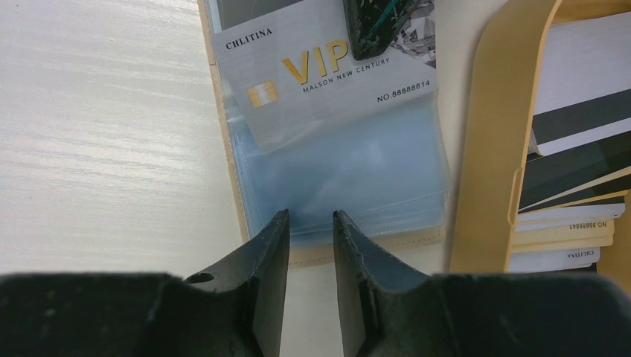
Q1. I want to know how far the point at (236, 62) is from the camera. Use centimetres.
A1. 12.9 centimetres

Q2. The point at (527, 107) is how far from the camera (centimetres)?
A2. 12.5 centimetres

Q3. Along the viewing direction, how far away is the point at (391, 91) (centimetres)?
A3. 14.2 centimetres

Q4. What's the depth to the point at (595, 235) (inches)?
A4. 6.9 inches

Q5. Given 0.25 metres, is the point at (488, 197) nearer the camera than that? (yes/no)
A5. yes

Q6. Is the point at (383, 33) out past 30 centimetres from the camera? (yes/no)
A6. no

